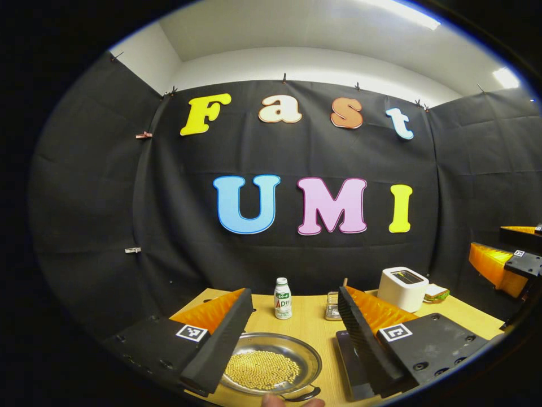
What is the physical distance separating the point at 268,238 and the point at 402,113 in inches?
50.03

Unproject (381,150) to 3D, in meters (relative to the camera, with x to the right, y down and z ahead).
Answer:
(0.619, -0.352, 0.852)

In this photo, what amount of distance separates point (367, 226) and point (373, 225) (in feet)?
0.116

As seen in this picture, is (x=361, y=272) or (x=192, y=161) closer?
(x=361, y=272)

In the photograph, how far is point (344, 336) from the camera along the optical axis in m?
0.353

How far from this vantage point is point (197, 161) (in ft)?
3.082

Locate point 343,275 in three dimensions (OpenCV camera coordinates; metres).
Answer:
(0.379, 0.438, 0.842)

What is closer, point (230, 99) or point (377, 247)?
point (377, 247)

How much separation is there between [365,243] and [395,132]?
800 millimetres

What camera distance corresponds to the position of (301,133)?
2.950 ft

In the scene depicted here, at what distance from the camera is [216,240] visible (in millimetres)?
901

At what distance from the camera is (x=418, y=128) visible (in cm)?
82.0

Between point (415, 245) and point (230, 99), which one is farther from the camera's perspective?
point (230, 99)

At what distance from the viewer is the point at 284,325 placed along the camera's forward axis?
524 millimetres

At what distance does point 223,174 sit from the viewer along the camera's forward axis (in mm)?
923

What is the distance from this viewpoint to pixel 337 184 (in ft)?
2.854

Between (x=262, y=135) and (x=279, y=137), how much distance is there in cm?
9.3

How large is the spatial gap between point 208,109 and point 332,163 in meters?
0.855

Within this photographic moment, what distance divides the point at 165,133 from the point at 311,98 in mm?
968

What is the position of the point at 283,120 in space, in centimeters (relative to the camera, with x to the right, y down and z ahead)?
(5.4, -53.0, 91.3)

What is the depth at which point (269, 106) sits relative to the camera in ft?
3.042
